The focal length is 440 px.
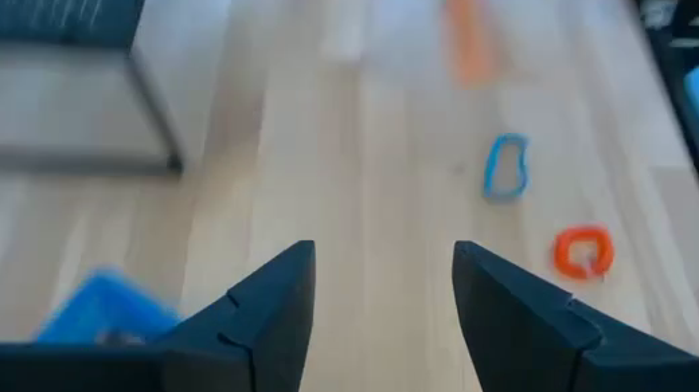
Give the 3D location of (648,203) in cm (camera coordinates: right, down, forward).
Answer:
(27.8, 0.7, 40.6)

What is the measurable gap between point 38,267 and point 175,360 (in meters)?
0.368

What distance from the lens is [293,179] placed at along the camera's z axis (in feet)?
1.249

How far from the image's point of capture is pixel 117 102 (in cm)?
39.5

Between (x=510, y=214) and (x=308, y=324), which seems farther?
(x=510, y=214)

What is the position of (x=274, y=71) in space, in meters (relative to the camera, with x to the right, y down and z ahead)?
(-0.074, -0.123, 0.427)

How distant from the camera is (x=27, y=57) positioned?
406mm

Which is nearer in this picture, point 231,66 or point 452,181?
point 452,181

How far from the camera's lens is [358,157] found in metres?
0.395

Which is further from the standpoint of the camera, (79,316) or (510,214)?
(510,214)

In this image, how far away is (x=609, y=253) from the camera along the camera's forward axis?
14.68 inches

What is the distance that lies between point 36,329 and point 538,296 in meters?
0.358

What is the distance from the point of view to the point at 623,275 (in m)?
0.373

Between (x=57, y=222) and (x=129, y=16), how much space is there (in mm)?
193

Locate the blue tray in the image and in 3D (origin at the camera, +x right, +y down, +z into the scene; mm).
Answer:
(104,309), at (-168, 78, 294)

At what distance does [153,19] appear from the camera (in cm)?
44.1

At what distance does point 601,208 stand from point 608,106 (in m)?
0.123

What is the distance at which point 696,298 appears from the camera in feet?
1.218
